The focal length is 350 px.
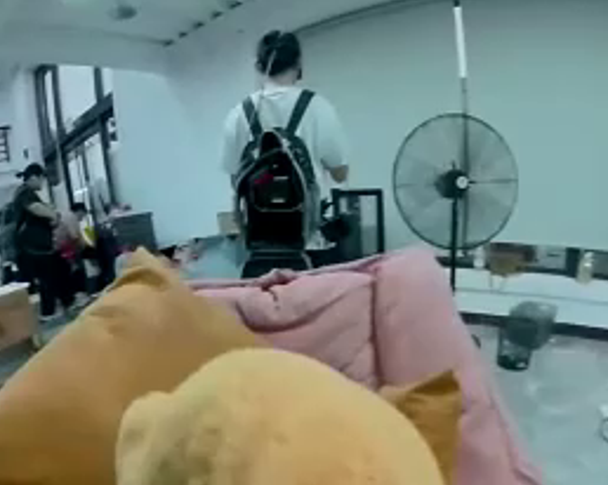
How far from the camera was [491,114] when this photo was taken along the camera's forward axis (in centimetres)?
250.4

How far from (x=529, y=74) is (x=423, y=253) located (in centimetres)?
246.7

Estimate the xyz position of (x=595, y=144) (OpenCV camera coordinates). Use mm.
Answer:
(1939, -818, 2109)

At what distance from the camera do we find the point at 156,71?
12.618 ft

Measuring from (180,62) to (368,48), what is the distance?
202.0 cm

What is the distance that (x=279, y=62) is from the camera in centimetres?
145.1

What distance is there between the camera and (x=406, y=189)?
2.120 metres

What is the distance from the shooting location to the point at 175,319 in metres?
0.441

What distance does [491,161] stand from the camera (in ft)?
6.447

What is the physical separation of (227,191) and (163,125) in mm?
1219

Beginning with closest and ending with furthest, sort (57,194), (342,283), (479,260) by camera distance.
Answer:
(342,283), (479,260), (57,194)

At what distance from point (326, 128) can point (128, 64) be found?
10.191 ft

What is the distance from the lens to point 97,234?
12.586ft

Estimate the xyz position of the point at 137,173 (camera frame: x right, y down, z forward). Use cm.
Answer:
(-206.2, -95.0, 448.2)

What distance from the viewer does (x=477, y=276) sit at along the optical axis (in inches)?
100.23

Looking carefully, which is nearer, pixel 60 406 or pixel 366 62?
pixel 60 406

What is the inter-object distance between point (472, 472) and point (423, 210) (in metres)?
1.881

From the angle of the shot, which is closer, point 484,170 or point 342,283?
point 342,283

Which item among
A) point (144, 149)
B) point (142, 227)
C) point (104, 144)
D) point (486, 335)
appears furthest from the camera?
point (104, 144)

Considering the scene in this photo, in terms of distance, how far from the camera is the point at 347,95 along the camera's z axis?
10.233 ft

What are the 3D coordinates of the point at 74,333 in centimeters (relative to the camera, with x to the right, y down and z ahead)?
(-29.3, 9.6, 40.2)

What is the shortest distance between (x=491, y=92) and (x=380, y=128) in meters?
0.895

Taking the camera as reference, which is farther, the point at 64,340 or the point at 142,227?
the point at 142,227
